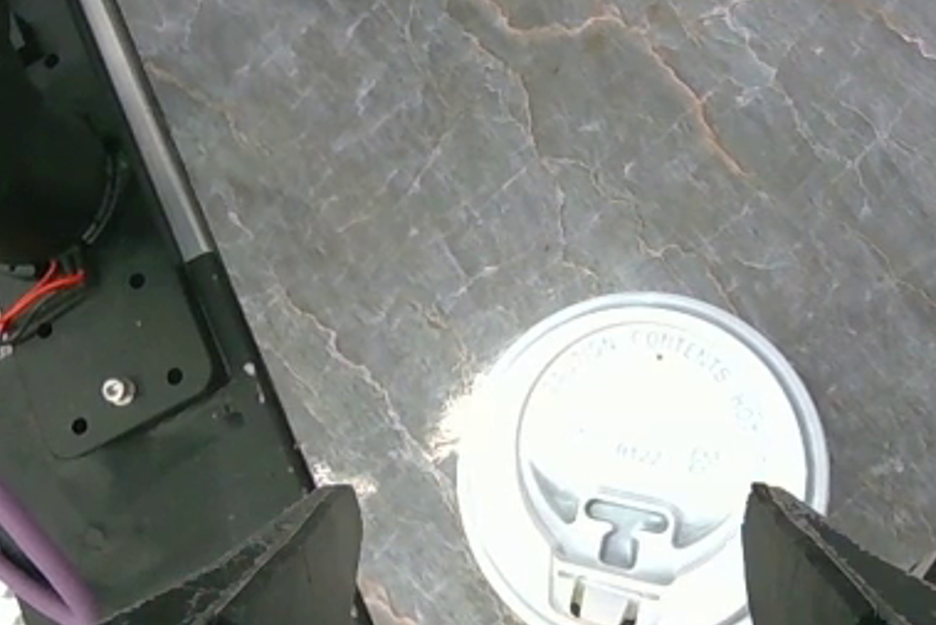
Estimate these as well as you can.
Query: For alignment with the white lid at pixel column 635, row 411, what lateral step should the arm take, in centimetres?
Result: 1.9 centimetres right
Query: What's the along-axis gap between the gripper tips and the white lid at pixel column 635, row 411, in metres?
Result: ~0.058 metres
